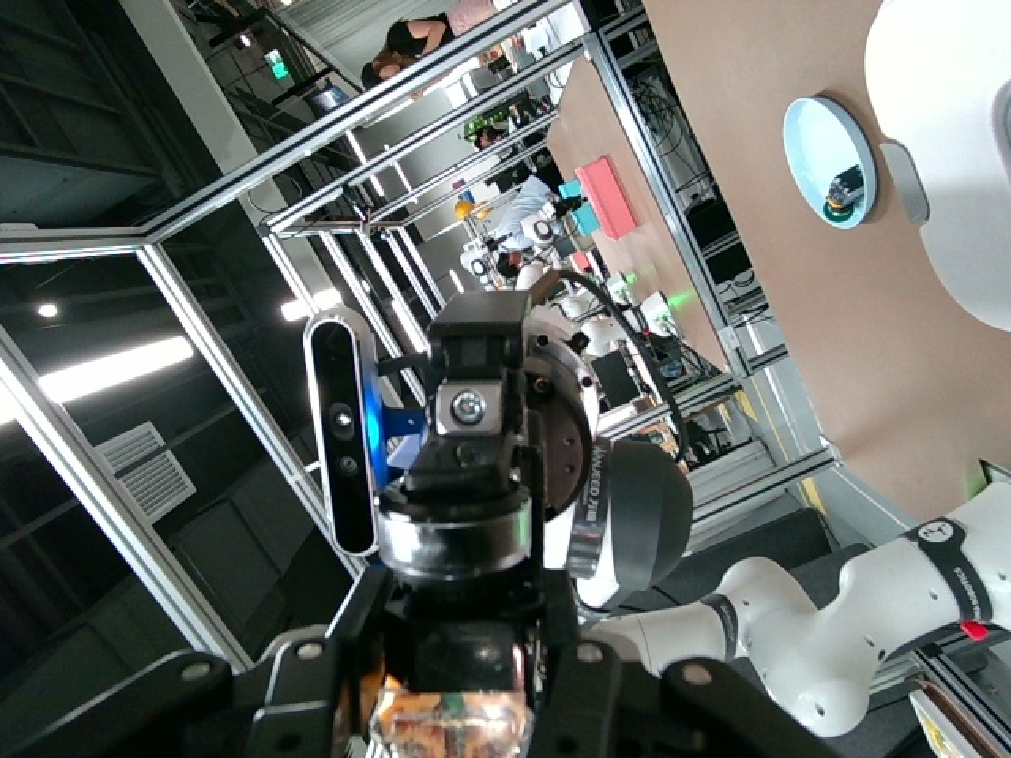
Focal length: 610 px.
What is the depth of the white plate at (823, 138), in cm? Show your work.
True size ~ 17.1 cm
Edges: (810, 99), (852, 226)
Size in the image = sqrt((852 - 810)**2 + (226 - 99)**2) = 134 px
Distance from the camera = focal length * true size / size in the image = 610 * 17.1 / 134 = 77.8 cm
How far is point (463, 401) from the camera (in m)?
0.154
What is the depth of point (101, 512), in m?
1.065
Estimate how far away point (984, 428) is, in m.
0.775
